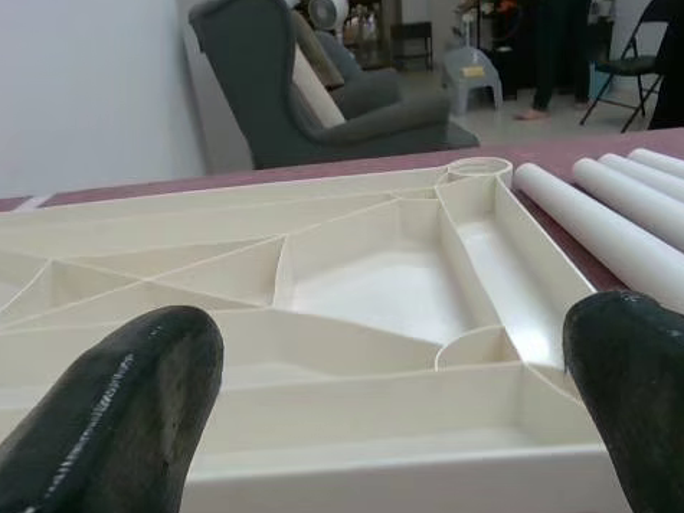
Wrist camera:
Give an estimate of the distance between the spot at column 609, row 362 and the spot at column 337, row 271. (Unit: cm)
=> 28.8 centimetres
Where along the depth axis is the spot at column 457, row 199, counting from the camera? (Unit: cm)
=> 41.5 centimetres
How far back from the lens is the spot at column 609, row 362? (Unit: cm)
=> 8.6 centimetres
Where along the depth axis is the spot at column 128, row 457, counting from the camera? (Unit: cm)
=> 6.5 centimetres
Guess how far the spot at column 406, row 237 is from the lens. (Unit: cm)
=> 39.6 centimetres
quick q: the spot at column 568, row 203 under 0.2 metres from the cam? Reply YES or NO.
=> NO
